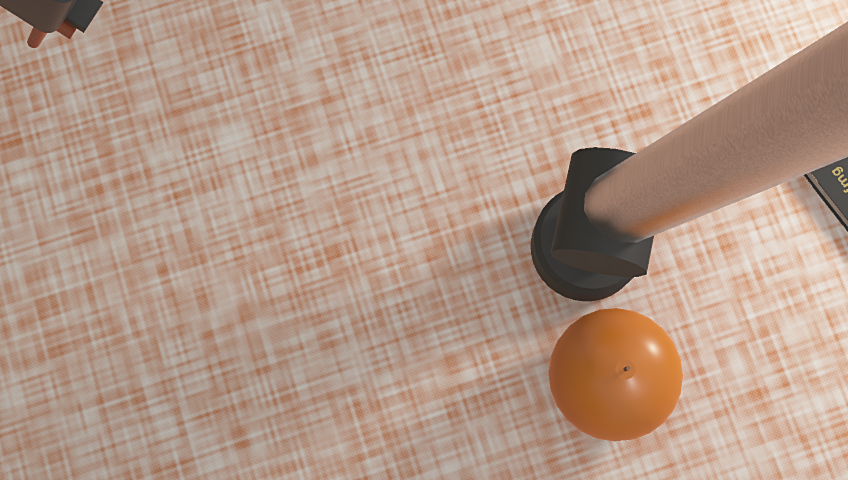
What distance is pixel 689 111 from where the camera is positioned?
2.487 feet

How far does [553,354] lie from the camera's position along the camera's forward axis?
26.77 inches

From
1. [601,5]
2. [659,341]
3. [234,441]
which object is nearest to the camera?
[659,341]

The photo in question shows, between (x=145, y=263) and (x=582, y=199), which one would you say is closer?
(x=582, y=199)

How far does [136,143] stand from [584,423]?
364 mm

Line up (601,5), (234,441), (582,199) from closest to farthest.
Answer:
(582,199) < (234,441) < (601,5)

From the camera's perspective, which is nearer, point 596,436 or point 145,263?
point 596,436

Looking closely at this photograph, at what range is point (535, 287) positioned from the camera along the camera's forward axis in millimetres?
735

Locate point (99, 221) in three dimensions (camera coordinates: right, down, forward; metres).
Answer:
(-0.225, -0.013, 0.748)

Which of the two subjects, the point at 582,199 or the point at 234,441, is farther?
the point at 234,441

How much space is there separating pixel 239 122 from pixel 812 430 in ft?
1.451

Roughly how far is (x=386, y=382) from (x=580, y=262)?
6.58 inches

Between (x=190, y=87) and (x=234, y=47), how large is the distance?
1.68 inches

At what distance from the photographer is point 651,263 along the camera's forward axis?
73.7cm

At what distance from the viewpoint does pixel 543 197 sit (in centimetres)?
74.7

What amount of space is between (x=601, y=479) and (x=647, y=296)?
4.97 inches

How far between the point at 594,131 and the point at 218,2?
285 millimetres

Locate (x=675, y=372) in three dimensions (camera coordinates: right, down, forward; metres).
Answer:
(0.153, 0.081, 0.658)

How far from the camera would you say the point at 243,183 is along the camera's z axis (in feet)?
2.466

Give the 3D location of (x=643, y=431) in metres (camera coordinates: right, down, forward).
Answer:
(0.135, 0.117, 0.661)

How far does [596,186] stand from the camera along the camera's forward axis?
595 millimetres

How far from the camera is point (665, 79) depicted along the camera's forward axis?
0.763 meters

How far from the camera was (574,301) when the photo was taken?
0.732m
